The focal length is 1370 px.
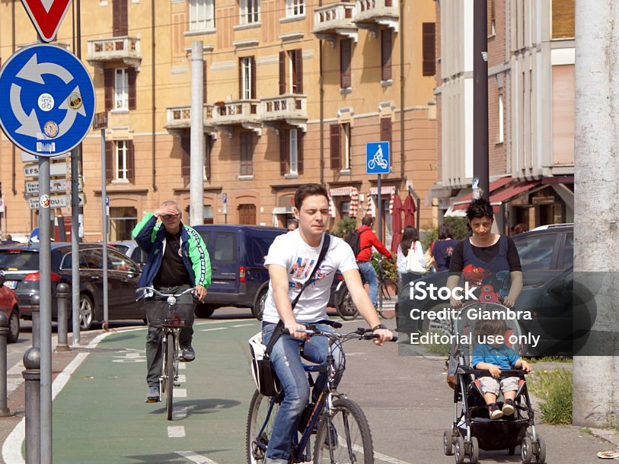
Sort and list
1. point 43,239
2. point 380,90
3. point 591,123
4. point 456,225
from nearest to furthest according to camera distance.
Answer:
point 43,239 < point 591,123 < point 456,225 < point 380,90

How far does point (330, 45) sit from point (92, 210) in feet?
55.6

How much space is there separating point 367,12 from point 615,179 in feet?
139

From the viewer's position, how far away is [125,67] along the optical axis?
66.0m

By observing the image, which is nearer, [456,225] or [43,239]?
[43,239]

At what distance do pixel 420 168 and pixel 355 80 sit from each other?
5725 millimetres

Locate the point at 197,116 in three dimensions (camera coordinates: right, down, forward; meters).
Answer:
(-3.69, -3.83, 45.12)

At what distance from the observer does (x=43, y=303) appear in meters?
7.82

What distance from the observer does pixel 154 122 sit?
65177mm

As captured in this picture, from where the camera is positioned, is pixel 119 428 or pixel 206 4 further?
pixel 206 4

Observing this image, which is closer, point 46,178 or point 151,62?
point 46,178

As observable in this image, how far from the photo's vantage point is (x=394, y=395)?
14.3m

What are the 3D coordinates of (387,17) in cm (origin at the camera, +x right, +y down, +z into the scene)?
(303, -829, 5288)

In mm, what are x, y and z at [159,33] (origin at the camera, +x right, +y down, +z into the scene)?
(-7091, -9377, 64722)

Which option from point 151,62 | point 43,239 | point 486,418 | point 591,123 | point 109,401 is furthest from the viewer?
point 151,62

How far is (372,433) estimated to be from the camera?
37.1ft

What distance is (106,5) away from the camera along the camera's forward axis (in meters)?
66.5

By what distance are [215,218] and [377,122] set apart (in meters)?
11.5

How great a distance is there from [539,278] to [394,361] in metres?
2.36

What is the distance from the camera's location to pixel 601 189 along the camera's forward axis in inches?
447

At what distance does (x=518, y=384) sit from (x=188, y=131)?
54798 millimetres

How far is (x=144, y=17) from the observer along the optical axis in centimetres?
6535

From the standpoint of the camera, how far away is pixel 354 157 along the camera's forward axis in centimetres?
5632
